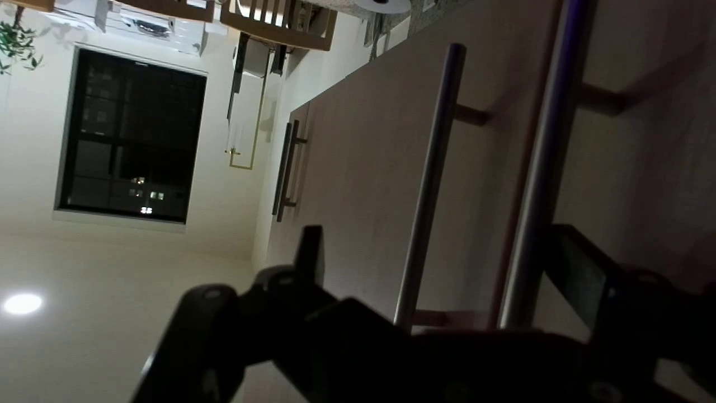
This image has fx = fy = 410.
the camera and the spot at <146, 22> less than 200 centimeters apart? no
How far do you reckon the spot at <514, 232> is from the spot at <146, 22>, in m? Roughly 4.766 meters.
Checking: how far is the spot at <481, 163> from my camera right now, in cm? It's about 24.5 centimeters away.
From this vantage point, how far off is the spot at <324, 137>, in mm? Roughly 658 millimeters from the viewpoint.
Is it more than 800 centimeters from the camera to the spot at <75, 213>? no
